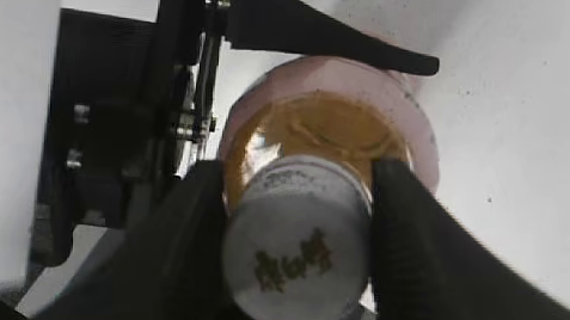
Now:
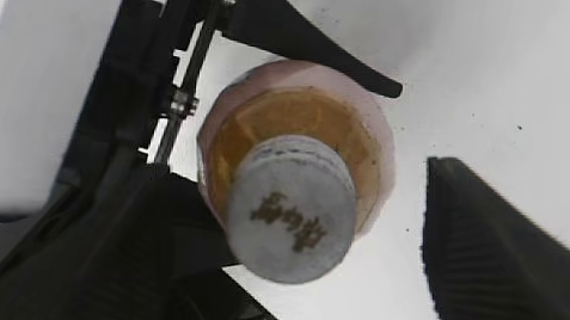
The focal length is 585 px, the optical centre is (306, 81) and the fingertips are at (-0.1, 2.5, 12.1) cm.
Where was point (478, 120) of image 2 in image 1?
[554, 68]
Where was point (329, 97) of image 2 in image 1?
[338, 99]
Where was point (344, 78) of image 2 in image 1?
[363, 69]
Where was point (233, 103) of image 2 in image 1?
[239, 120]
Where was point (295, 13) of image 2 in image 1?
[297, 6]
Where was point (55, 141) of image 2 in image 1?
[18, 216]
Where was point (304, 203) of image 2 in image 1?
[299, 241]
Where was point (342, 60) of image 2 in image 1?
[362, 47]
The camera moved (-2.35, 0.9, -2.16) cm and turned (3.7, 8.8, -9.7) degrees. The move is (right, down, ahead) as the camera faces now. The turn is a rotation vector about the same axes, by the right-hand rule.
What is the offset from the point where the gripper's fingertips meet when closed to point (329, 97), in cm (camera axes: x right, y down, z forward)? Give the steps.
In image 1: (338, 99)
Lens distortion: small
Corrected for the turn = (338, 99) rotated by (-3.7, -8.8, 9.7) degrees = (242, 135)
Disparity in x = 242 - 329 = -87 px
Pixels from centre = 242 - 306 = -64 px
Depth = (focal length · move right - pixels from centre · move ahead) / disparity = (585 · (-2.35) - (-64) · (-2.16)) / (-87) = (-1374.75 - 138.24) / (-87) = -1512.99 / (-87) = 17.4 cm
Right of the camera = (x - centre x) · depth / focal length = (329 - 306) · 17.4 / 585 = 0.7 cm
Down from the camera = (y - centre y) · depth / focal length = (97 - 81) · 17.4 / 585 = 0.5 cm
From the fingertips = (right, down, depth) - fingertips = (0.7, 0.5, 17.4) - (-0.1, 2.5, 12.1) = (0.8, -2.0, 5.3) cm
Between the fingers? no
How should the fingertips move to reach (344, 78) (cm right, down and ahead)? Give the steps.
In image 1: (363, 69)
Lens distortion: small
Corrected for the turn = (363, 69) rotated by (-3.7, -8.8, 9.7) degrees = (271, 109)
Disparity in x = 271 - 344 = -73 px
Pixels from centre = 271 - 306 = -35 px
Depth = (focal length · move right - pixels from centre · move ahead) / disparity = (585 · (-2.35) - (-35) · (-2.16)) / (-73) = (-1374.75 - 75.6) / (-73) = -1450.35 / (-73) = 19.9 cm
Right of the camera = (x - centre x) · depth / focal length = (344 - 306) · 19.9 / 585 = 1.3 cm
Down from the camera = (y - centre y) · depth / focal length = (78 - 81) · 19.9 / 585 = -0.1 cm
From the fingertips = (right, down, depth) - fingertips = (1.3, -0.1, 19.9) - (-0.1, 2.5, 12.1) = (1.4, -2.6, 7.8) cm
Between the fingers? no
